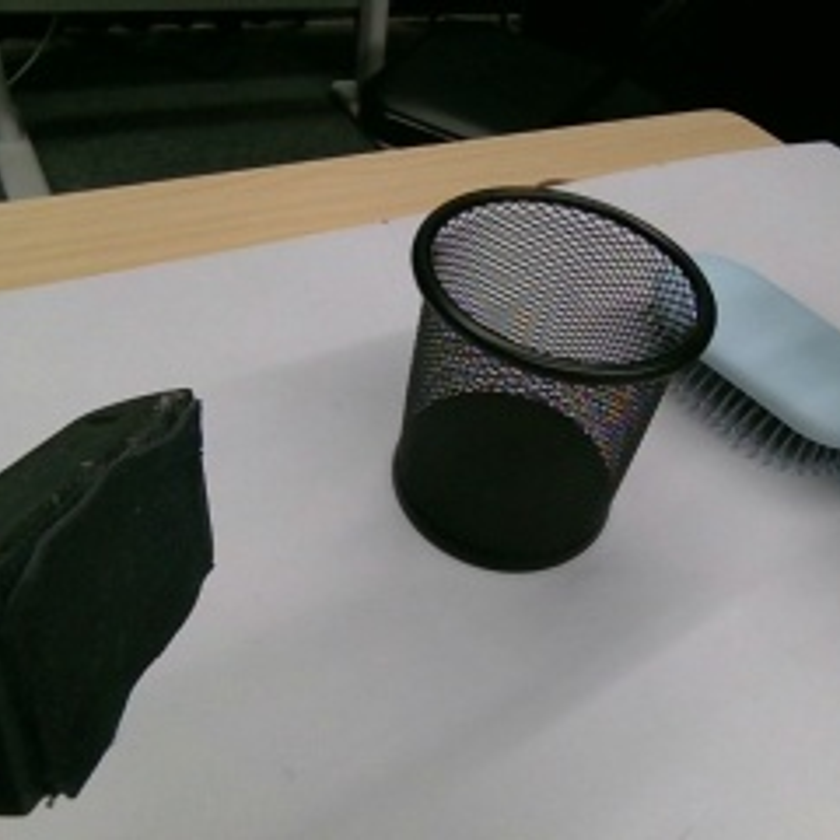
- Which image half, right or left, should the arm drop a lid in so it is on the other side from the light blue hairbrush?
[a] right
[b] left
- [b] left
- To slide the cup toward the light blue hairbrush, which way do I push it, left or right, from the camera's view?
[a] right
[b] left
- [a] right
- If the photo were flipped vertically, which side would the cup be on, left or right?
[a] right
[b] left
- [a] right
